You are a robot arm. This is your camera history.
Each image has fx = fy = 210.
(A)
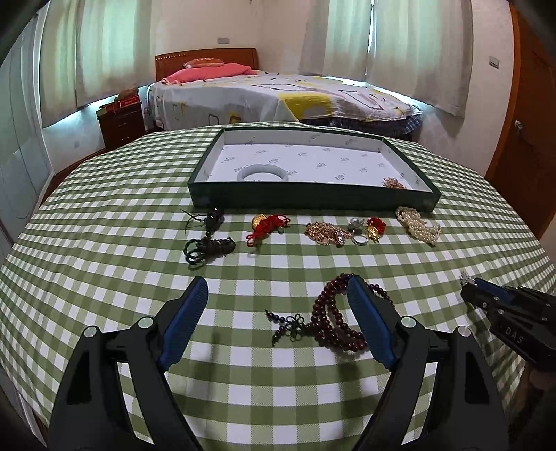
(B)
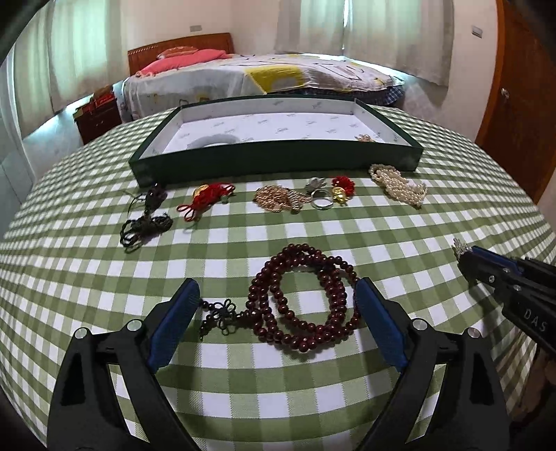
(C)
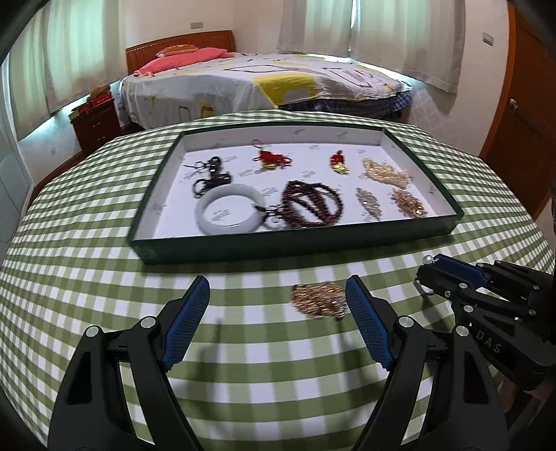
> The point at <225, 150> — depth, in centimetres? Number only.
29.6
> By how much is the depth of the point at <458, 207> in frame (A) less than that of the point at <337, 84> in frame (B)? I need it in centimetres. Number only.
45.0
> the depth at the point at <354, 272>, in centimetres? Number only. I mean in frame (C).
16.7
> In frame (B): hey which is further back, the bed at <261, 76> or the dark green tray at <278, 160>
bed
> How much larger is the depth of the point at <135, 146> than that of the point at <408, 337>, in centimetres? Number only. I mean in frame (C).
26.6
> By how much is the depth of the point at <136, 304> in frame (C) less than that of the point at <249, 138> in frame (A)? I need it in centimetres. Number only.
24.8
